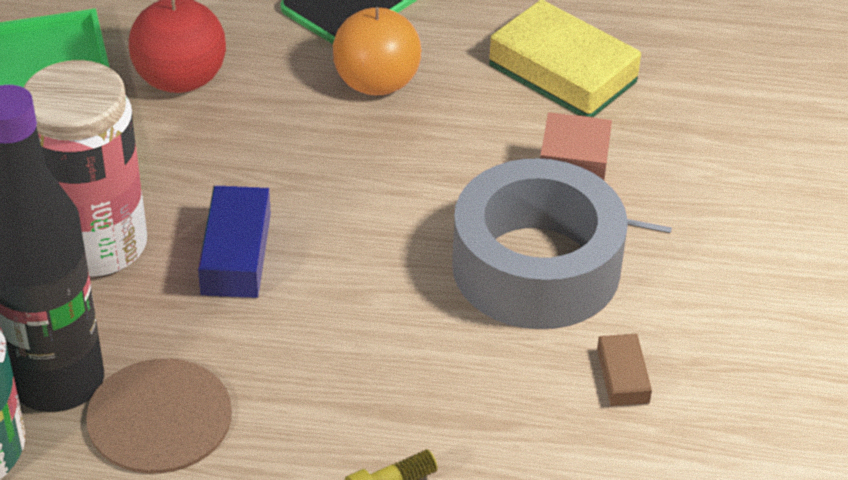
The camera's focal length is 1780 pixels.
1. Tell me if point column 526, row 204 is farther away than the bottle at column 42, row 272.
Yes.
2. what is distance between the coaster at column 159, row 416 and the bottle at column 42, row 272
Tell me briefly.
roughly 5.3 in
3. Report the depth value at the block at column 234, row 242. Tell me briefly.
Estimated at 46.8 in.
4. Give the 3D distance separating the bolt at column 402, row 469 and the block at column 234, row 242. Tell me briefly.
Somewhere around 8.4 in.
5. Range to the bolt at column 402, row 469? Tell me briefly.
Roughly 42.1 in.
